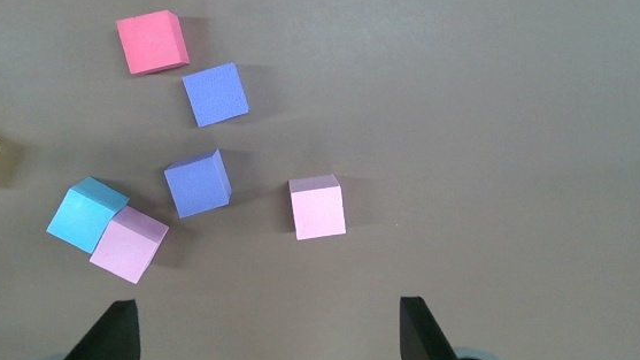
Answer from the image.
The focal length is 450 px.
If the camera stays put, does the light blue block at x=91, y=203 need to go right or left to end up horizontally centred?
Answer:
right
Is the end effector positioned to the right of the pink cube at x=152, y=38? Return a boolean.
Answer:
true
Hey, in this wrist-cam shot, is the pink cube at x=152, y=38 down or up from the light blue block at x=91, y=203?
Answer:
up
